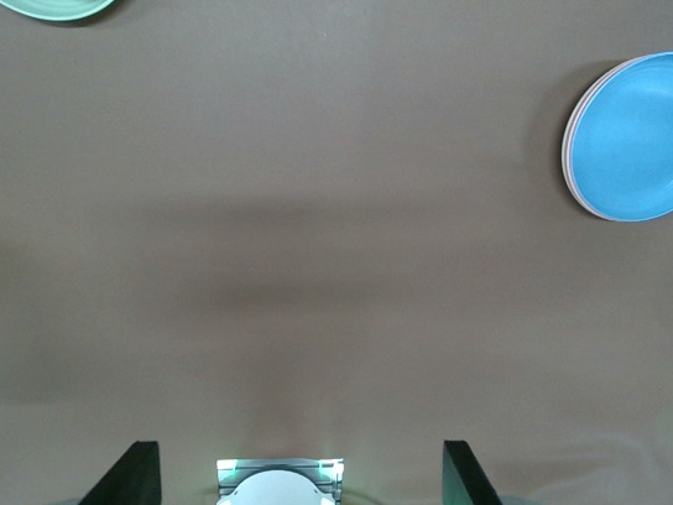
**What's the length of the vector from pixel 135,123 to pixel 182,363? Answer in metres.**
0.322

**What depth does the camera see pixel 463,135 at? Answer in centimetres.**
59.2

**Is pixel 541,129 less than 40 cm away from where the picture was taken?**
no

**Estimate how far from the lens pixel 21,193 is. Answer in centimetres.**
57.1

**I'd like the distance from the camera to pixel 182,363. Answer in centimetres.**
66.0

